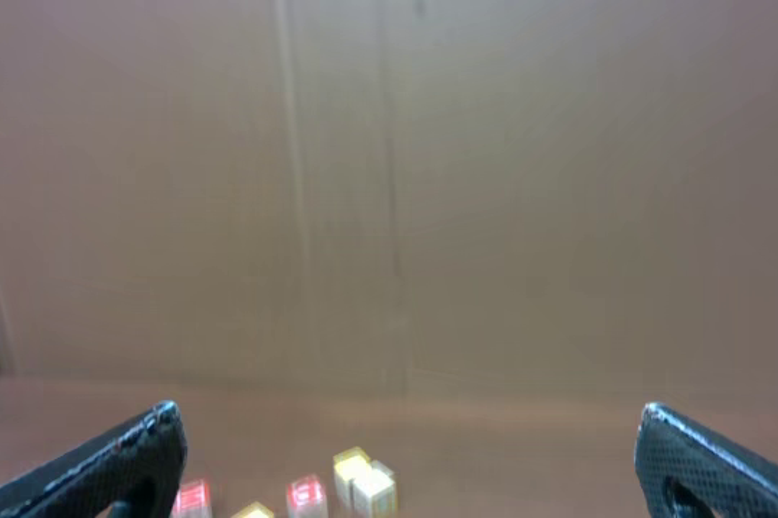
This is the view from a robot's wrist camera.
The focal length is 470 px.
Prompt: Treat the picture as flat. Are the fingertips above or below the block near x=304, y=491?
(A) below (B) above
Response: (B)

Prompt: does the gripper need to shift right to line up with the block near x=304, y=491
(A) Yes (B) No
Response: (B)

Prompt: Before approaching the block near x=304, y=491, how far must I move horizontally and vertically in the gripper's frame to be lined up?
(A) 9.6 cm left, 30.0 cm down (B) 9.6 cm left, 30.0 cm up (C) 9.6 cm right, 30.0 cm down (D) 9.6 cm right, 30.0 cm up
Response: (A)

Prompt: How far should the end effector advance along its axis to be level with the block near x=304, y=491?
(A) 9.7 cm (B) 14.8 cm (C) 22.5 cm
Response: (C)

